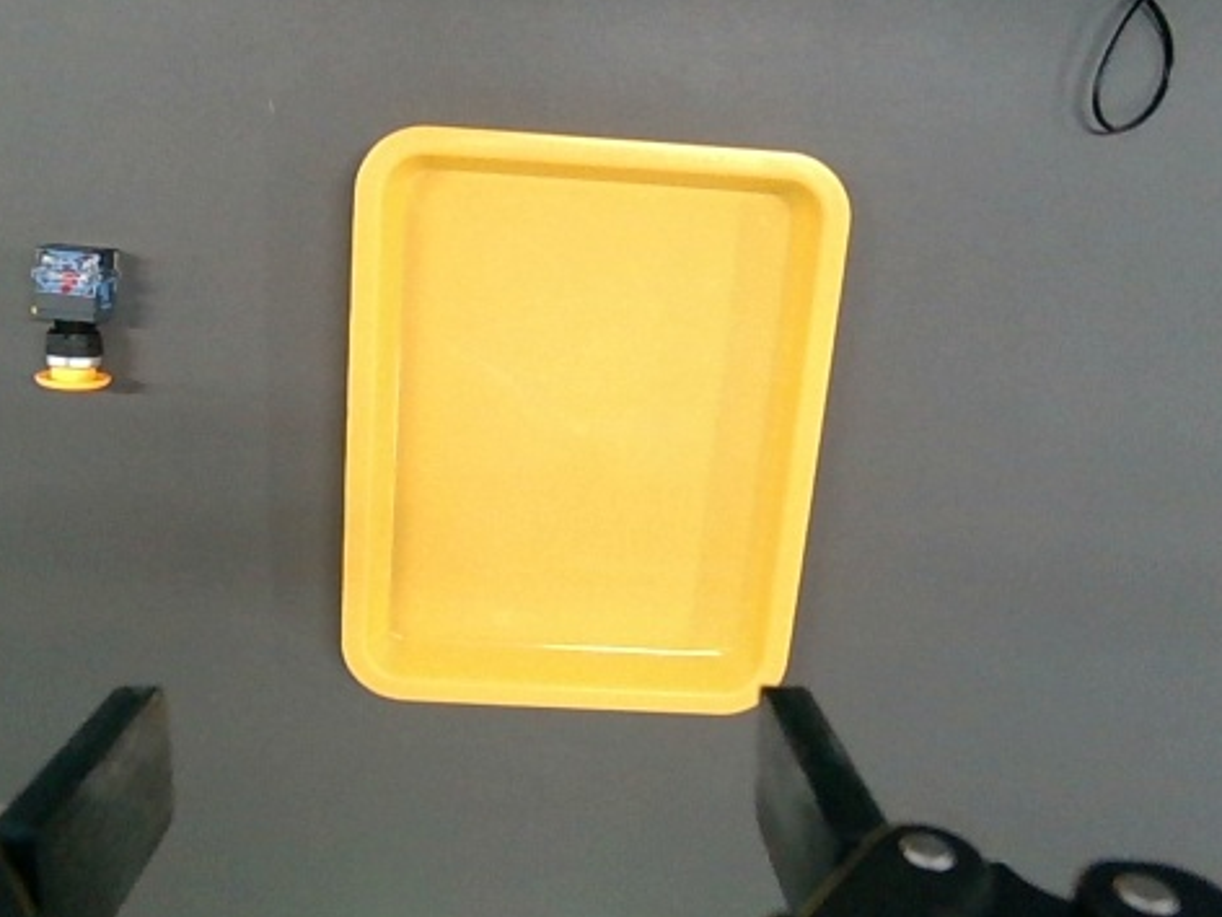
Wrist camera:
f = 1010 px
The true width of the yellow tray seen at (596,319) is 26 cm.
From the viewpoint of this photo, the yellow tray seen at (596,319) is 57 cm away.
